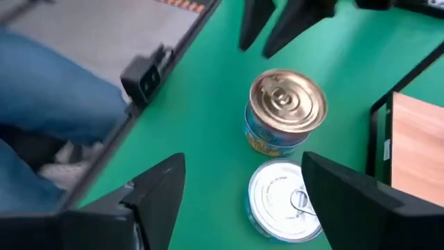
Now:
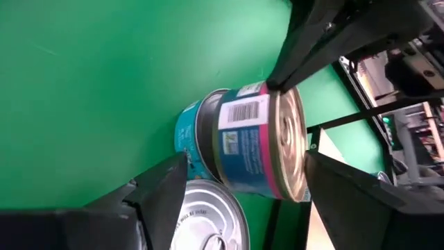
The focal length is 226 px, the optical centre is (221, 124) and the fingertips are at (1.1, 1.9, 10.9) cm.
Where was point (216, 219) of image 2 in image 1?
[295, 180]
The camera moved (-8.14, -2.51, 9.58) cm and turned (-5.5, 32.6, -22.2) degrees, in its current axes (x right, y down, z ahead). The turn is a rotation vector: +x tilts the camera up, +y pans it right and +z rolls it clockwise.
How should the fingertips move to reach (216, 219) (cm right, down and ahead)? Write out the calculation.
Same point in image 1: (295, 180)
Lens distortion: small
With the camera's turn undone = (295, 180) rotated by (5.5, -32.6, 22.2) degrees = (143, 156)
Shift in x = 143 − 216 = -73 px
Pixels from centre = 143 − 221 = -78 px
Depth = (focal length × move right − pixels from centre × move ahead) ÷ shift = (226 × (-8.14) − (-78) × 9.58) ÷ (-73) = (-1839.64 − (-747.24)) ÷ (-73) = -1092.4 ÷ (-73) = 15.0 cm
Right of the camera = (x − centre x) × depth ÷ focal length = (216 − 221) × 15.0 ÷ 226 = -0.3 cm
Down from the camera = (y − centre y) × depth ÷ focal length = (219 − 124) × 15.0 ÷ 226 = 6.3 cm
Offset = (right, down, depth) − fingertips = (-0.3, 6.3, 15.0) − (1.1, 1.9, 10.9) = (-1.4, 4.4, 4.1) cm
If I closed now, would that point be between the fingertips? no
